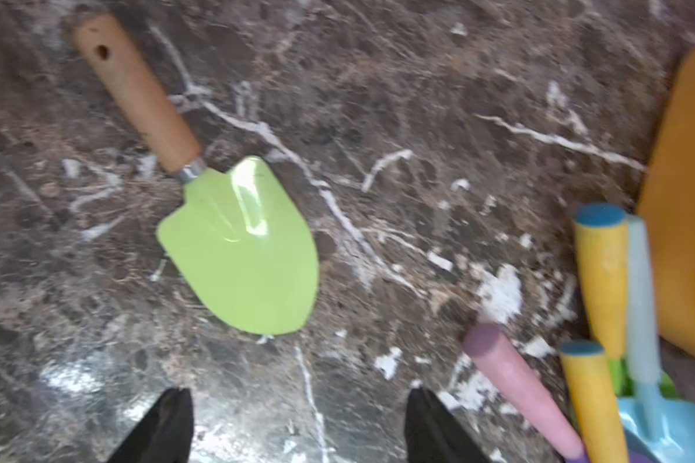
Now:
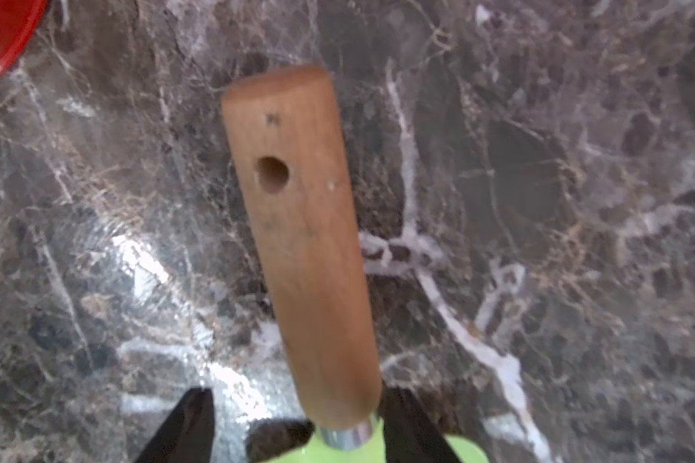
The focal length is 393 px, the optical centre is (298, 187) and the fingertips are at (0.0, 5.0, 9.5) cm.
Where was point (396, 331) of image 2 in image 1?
[206, 134]
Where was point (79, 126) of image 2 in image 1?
[9, 103]
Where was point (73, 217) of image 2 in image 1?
[21, 149]
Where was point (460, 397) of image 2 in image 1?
[249, 151]
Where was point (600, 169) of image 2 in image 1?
[256, 29]
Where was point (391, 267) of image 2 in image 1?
[190, 106]
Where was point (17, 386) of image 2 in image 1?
[19, 257]
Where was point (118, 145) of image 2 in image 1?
[33, 103]
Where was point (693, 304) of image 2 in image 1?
[320, 68]
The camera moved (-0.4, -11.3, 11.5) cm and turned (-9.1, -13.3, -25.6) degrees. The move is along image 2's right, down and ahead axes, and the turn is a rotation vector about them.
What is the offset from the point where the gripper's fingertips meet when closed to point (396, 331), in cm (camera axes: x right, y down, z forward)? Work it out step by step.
Same point in image 1: (206, 134)
Lens distortion: small
Without the rotation = (206, 134) rotated by (9.1, 13.3, 25.6) degrees = (341, 56)
Disparity in y = 56 - 331 = -275 px
Pixels from centre = 56 - 187 = -131 px
Depth = (focal length × move down - pixels from centre × move ahead) / disparity = (393 × (-11.3) - (-131) × 11.5) / (-275) = (-4440.9 - (-1506.5)) / (-275) = -2934.4 / (-275) = 10.7 cm
Right of the camera ≈ 2.7 cm
Down from the camera ≈ 3.7 cm
From the fingertips = (right, down, depth) - fingertips = (2.7, 3.7, 10.7) - (0.0, 5.0, 9.5) = (2.7, -1.3, 1.2) cm
Between the fingers? no
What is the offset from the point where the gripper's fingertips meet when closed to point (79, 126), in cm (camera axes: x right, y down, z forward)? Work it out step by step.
Same point in image 1: (9, 103)
Lens distortion: small
Without the rotation = (9, 103) rotated by (9.1, 13.3, 25.6) degrees = (186, -43)
Disparity in y = -43 - 126 = -169 px
Pixels from centre = -43 - 187 = -230 px
Depth = (focal length × move down - pixels from centre × move ahead) / disparity = (393 × (-11.3) - (-230) × 11.5) / (-169) = (-4440.9 - (-2645)) / (-169) = -1795.9 / (-169) = 10.6 cm
Right of the camera ≈ -5.9 cm
Down from the camera ≈ -1.5 cm
From the fingertips = (right, down, depth) - fingertips = (-5.9, -1.5, 10.6) - (0.0, 5.0, 9.5) = (-5.9, -6.5, 1.1) cm
Between the fingers? no
